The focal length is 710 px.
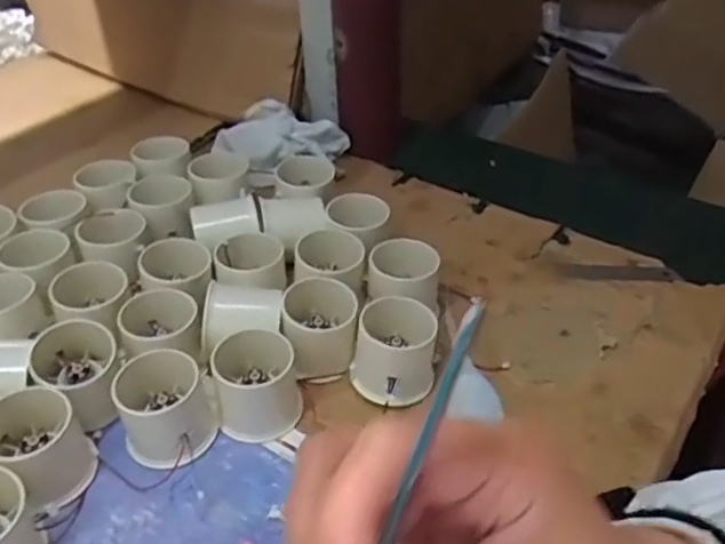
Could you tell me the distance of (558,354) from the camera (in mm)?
505

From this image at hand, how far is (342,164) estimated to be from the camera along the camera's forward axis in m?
0.700

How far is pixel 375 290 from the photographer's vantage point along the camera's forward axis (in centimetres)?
51.9

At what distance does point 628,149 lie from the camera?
4.377 ft

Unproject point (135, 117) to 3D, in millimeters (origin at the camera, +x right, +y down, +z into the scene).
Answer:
(-250, -170, 783)

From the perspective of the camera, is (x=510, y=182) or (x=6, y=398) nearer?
(x=6, y=398)

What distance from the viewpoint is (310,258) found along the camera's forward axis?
0.542 meters

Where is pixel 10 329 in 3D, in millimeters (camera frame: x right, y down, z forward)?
(-236, 39, 479)

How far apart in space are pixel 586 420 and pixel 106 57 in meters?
0.674

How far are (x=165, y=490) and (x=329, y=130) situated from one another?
1.298ft

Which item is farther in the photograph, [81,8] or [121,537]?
[81,8]

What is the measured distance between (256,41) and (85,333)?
0.376 meters

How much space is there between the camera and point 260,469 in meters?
0.436

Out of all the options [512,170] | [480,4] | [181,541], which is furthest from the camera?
[480,4]

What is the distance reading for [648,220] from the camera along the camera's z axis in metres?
0.645

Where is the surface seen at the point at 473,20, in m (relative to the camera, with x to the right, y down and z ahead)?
(0.177, -0.401, 1.133)

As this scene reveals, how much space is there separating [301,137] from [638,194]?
1.059 feet

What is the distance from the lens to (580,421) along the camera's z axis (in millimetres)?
461

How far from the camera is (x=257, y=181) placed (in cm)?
67.3

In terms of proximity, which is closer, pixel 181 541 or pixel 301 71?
pixel 181 541

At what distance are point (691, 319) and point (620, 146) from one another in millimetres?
874

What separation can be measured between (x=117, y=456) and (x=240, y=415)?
0.259 ft

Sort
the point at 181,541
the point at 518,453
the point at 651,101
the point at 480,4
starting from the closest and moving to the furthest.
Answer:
the point at 518,453
the point at 181,541
the point at 480,4
the point at 651,101
